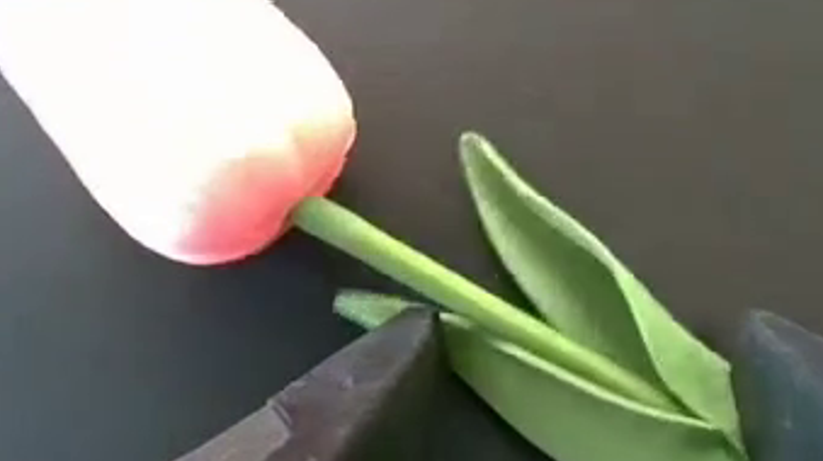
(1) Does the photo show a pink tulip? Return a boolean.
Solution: True
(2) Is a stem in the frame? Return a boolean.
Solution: True
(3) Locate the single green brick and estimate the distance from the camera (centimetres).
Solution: I can't see the single green brick here.
